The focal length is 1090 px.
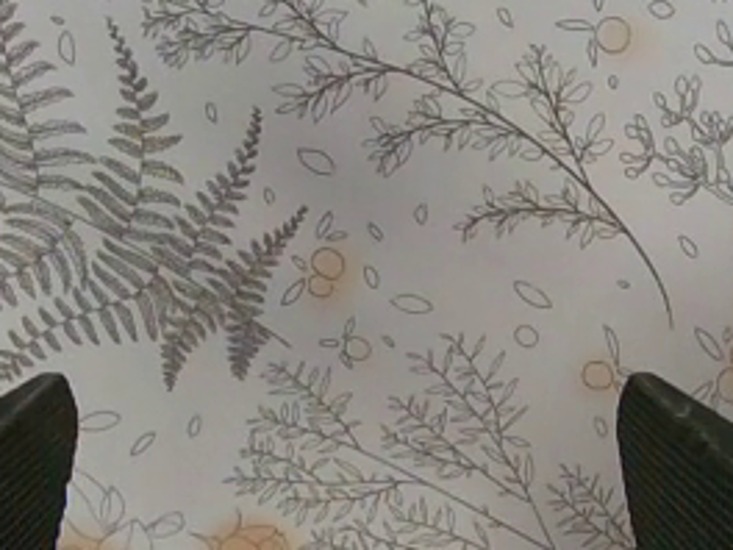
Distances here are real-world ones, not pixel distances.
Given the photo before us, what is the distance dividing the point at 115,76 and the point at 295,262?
0.067 metres

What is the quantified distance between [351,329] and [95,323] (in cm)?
6.8

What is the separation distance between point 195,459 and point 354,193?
85 mm

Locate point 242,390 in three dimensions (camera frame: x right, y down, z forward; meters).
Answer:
(-0.033, 0.031, 0.294)

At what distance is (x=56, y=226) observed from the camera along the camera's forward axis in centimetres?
28.4

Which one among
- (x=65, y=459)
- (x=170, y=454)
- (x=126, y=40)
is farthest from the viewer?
(x=170, y=454)

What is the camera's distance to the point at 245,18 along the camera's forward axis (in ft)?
0.902

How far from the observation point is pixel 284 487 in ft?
0.983

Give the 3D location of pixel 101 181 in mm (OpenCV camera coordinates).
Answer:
(-69, -24, 282)

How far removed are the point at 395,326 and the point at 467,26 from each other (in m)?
0.080

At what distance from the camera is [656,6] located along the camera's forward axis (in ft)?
0.907

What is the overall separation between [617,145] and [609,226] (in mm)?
21

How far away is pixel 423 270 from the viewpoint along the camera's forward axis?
11.37 inches

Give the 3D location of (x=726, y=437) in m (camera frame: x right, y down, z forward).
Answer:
(0.039, 0.018, 0.119)

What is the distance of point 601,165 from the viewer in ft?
0.932

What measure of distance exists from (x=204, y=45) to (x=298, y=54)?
2.4 cm

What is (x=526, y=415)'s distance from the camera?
297mm

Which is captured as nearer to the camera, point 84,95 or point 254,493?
point 84,95

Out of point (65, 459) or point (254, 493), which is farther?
point (254, 493)

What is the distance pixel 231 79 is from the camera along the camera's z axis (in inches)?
10.94

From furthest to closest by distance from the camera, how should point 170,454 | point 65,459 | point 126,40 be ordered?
1. point 170,454
2. point 126,40
3. point 65,459

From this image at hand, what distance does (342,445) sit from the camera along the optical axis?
0.298 meters

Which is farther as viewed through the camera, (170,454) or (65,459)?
(170,454)
